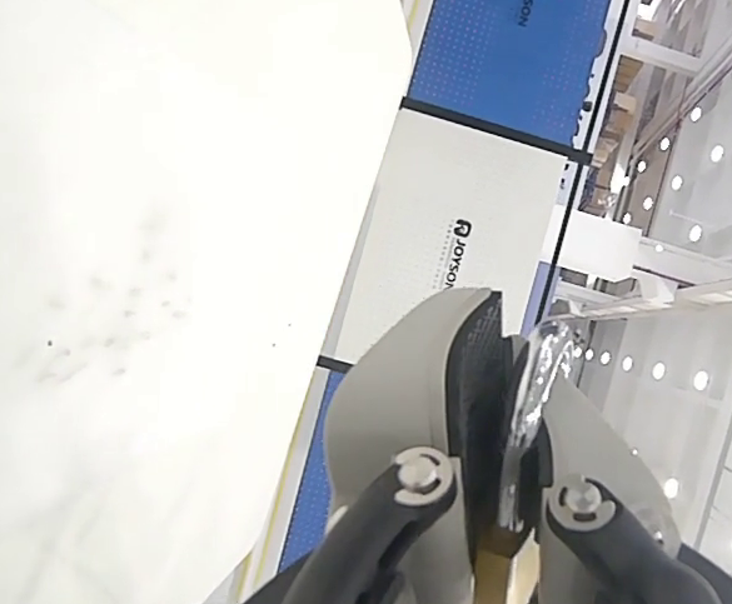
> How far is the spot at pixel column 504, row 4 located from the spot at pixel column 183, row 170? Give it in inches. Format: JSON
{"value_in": 126.1}
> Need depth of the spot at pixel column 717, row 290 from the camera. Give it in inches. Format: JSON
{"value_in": 321.1}
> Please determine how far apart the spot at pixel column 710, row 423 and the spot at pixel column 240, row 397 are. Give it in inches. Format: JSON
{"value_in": 382.6}
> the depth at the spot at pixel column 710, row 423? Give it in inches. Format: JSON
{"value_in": 329.3}
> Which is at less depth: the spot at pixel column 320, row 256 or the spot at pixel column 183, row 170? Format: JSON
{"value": "spot at pixel column 183, row 170"}
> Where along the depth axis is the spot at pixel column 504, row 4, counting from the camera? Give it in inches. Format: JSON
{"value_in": 120.3}
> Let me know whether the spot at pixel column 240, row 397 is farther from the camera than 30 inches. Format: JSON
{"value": false}
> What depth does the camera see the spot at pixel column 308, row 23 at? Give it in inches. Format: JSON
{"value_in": 15.3}
